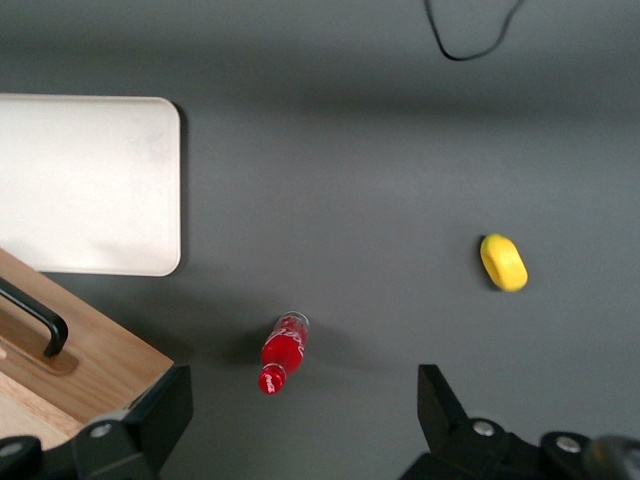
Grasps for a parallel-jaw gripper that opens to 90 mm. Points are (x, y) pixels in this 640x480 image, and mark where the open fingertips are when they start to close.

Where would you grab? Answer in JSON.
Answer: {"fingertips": [[255, 363], [295, 378]]}

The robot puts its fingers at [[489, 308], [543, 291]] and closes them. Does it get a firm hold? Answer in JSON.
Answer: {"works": false, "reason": "misses"}

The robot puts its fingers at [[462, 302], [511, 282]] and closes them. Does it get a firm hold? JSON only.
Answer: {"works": false, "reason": "finger_hits_object"}

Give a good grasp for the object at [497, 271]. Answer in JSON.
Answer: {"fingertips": [[476, 271], [523, 254]]}

